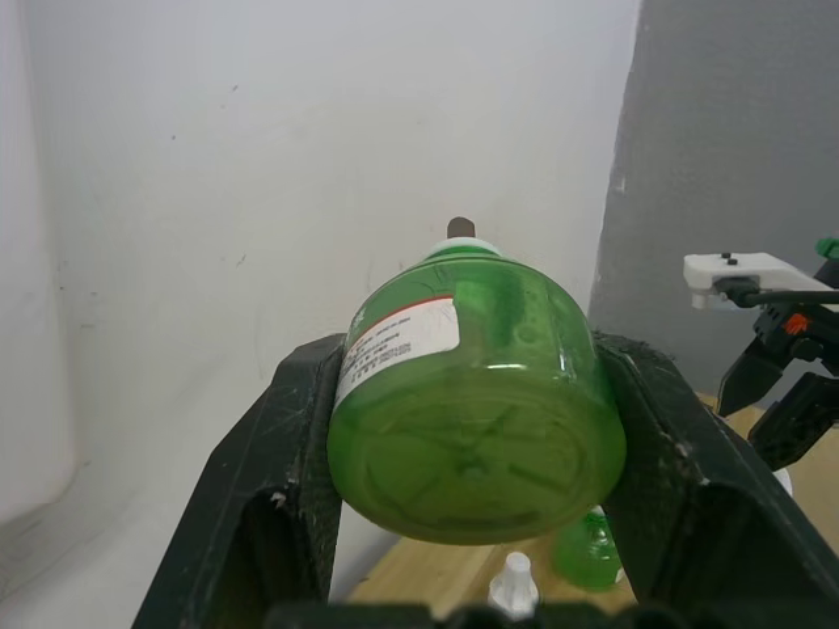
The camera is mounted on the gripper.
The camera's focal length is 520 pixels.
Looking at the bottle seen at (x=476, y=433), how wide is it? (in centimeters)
4.5 cm
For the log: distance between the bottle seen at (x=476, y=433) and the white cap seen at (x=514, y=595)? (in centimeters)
25.7 cm
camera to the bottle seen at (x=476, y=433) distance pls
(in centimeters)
6.7 cm
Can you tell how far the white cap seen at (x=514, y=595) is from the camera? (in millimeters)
279 mm
